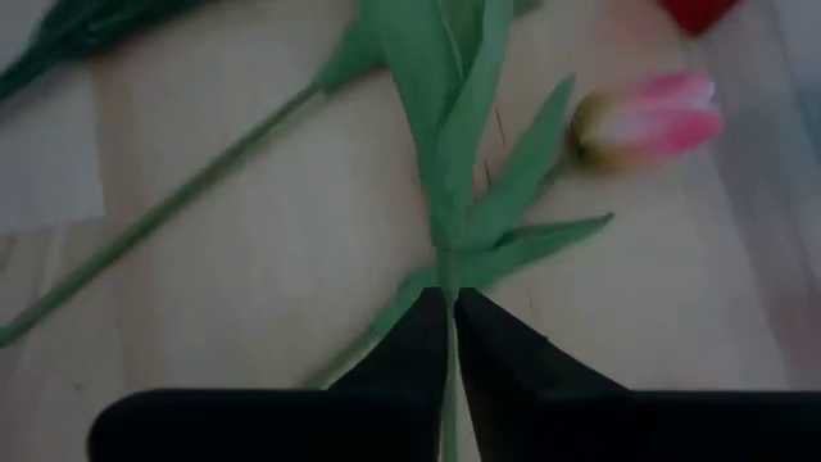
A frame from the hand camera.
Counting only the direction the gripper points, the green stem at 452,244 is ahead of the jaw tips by 5.1 cm.
